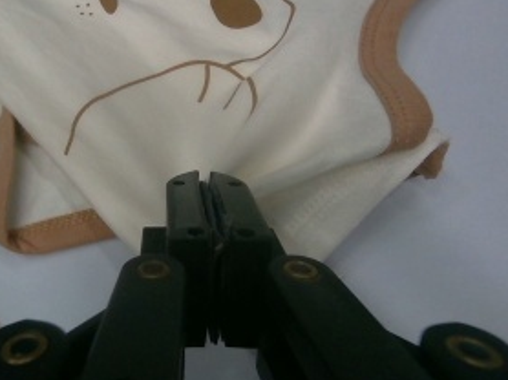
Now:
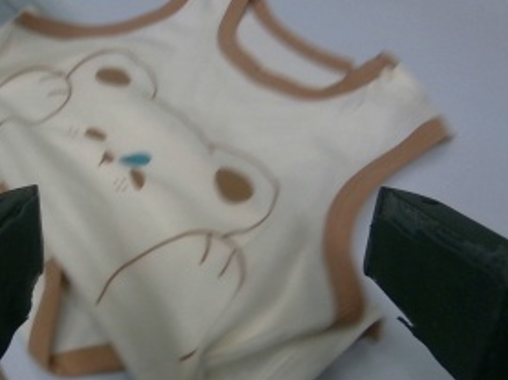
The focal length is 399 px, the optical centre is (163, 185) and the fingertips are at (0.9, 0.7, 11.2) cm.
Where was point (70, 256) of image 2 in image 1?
[21, 97]
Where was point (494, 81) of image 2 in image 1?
out of view
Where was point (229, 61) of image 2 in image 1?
out of view
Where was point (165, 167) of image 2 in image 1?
out of view
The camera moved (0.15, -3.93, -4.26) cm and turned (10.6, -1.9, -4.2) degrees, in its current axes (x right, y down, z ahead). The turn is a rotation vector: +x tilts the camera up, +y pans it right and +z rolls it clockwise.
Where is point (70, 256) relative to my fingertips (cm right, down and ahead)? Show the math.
Match in image 1: (21, 97)
Lens distortion: small
With the camera's turn undone = (21, 97) rotated by (-10.6, 1.9, 4.2) degrees = (43, 163)
Shift in y = 163 - 256 = -93 px
Pixels from centre = 163 - 185 = -22 px
Depth = (focal length × move down - pixels from centre × move ahead) / shift = (399 × (-3.93) - (-22) × (-4.26)) / (-93) = (-1568.07 - 93.72) / (-93) = -1661.79 / (-93) = 17.9 cm
Right of the camera = (x - centre x) × depth / focal length = (70 - 163) × 17.9 / 399 = -4.2 cm
Down from the camera = (y - centre y) × depth / focal length = (256 - 185) × 17.9 / 399 = 3.2 cm
Offset = (right, down, depth) - fingertips = (-4.2, 3.2, 17.9) - (0.9, 0.7, 11.2) = (-5.1, 2.5, 6.7) cm
Between the fingers? no
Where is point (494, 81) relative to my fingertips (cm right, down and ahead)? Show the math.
Match in image 1: out of view, so can't triangulate
Estimated depth ≈ 24.3 cm
Right of the camera ≈ 20.4 cm
Down from the camera ≈ -6.4 cm
Offset = (right, down, depth) - fingertips = (20.4, -6.4, 24.3) - (0.9, 0.7, 11.2) = (19.5, -7.1, 13.1) cm
Between the fingers? no
